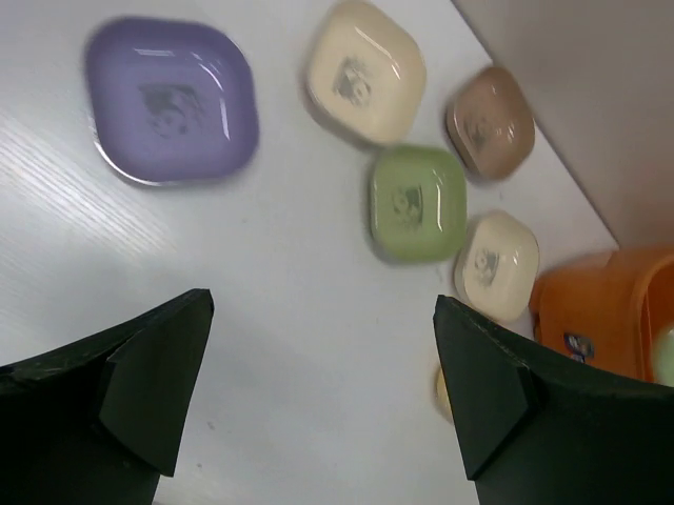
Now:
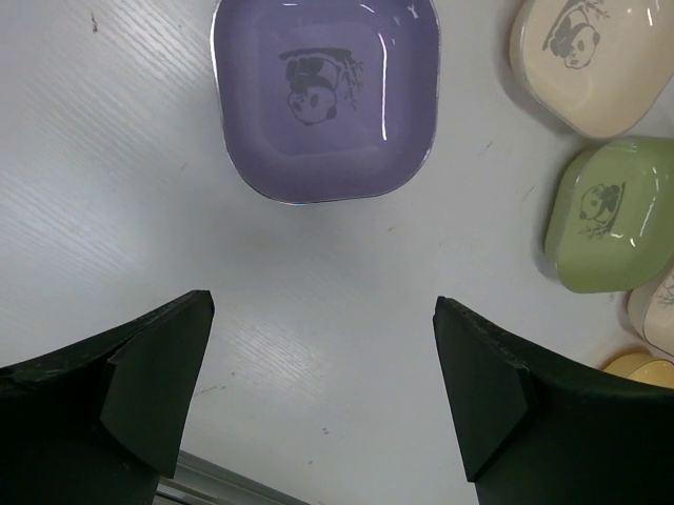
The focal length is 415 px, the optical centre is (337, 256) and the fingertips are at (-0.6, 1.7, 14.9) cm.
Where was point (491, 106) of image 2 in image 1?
[305, 129]
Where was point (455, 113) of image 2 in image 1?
[279, 131]
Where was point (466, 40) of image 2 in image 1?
[275, 83]
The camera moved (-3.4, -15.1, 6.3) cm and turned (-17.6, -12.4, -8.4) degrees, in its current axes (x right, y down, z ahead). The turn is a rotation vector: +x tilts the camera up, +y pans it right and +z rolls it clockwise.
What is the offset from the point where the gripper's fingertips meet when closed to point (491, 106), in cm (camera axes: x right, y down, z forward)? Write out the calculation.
Match in image 1: (305, 129)
Lens distortion: small
With the camera's turn undone = (305, 129) rotated by (17.6, 12.4, 8.4) degrees = (431, -30)
Parallax in y = -30 - 106 = -136 px
Pixels from centre = -30 - 256 = -286 px
Depth = (focal length * move down - pixels from centre * move ahead) / parallax = (415 * (-15.1) - (-286) * 6.3) / (-136) = (-6266.5 - (-1801.8)) / (-136) = -4464.7 / (-136) = 32.8 cm
Right of the camera = (x - centre x) * depth / focal length = (491 - 337) * 32.8 / 415 = 12.2 cm
Down from the camera = (y - centre y) * depth / focal length = (106 - 256) * 32.8 / 415 = -11.9 cm
From the fingertips = (right, down, depth) - fingertips = (12.2, -11.9, 32.8) - (-0.6, 1.7, 14.9) = (12.8, -13.6, 17.9) cm
If I closed now, would that point be between the fingertips? no
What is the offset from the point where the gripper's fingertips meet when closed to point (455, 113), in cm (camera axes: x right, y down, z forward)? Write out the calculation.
Match in image 1: (279, 131)
Lens distortion: small
With the camera's turn undone = (279, 131) rotated by (17.6, 12.4, 8.4) degrees = (400, -29)
Parallax in y = -29 - 113 = -142 px
Pixels from centre = -29 - 256 = -285 px
Depth = (focal length * move down - pixels from centre * move ahead) / parallax = (415 * (-15.1) - (-285) * 6.3) / (-142) = (-6266.5 - (-1795.5)) / (-142) = -4471 / (-142) = 31.5 cm
Right of the camera ≈ 9.1 cm
Down from the camera ≈ -11.0 cm
From the fingertips = (right, down, depth) - fingertips = (9.1, -11.0, 31.5) - (-0.6, 1.7, 14.9) = (9.7, -12.7, 16.6) cm
If I closed now, would that point be between the fingertips? no
